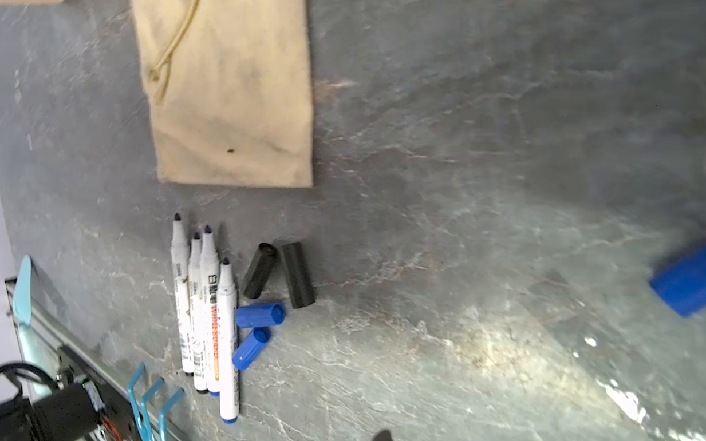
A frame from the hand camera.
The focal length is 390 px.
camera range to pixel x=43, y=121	37.5 centimetres.
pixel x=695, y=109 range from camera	13.2 centimetres.
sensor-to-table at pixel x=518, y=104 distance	15.4 centimetres.
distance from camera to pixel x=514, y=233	16.2 centimetres.
